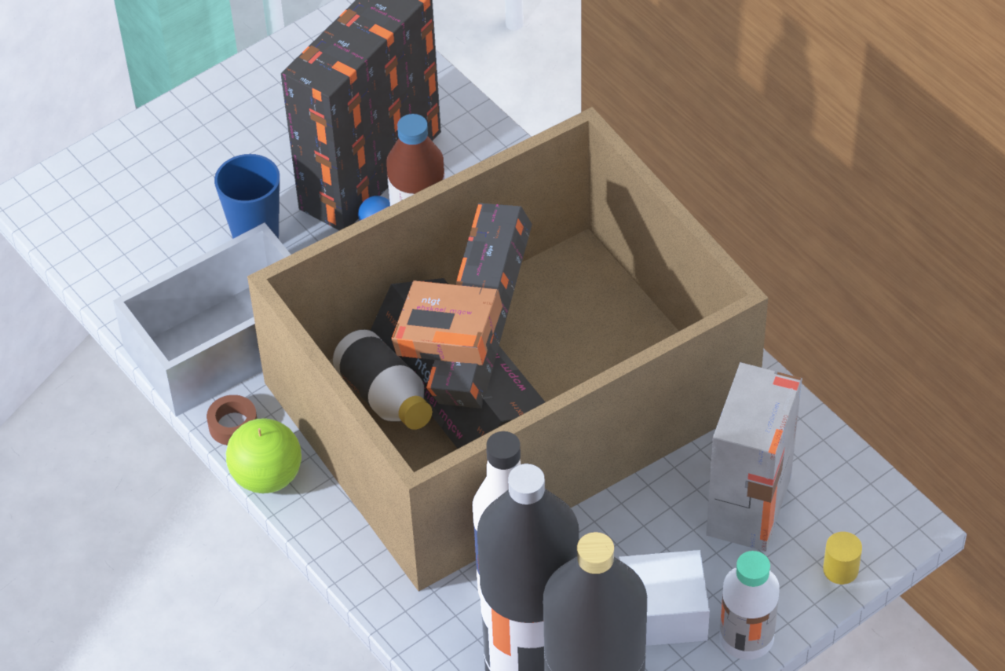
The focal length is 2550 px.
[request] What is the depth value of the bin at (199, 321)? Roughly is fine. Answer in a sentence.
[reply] The bin at (199, 321) sits 2.6 m from the camera.
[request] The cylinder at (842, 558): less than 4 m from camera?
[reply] yep
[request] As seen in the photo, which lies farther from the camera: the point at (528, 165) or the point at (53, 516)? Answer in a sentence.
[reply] Of the two, the point at (528, 165) and the point at (53, 516), the farther is the point at (53, 516).
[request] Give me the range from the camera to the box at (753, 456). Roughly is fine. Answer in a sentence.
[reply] The camera's distance to the box at (753, 456) comes out to 2.3 m.
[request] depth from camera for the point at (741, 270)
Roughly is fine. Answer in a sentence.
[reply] Measured from the camera, the point at (741, 270) is 2.4 m away.
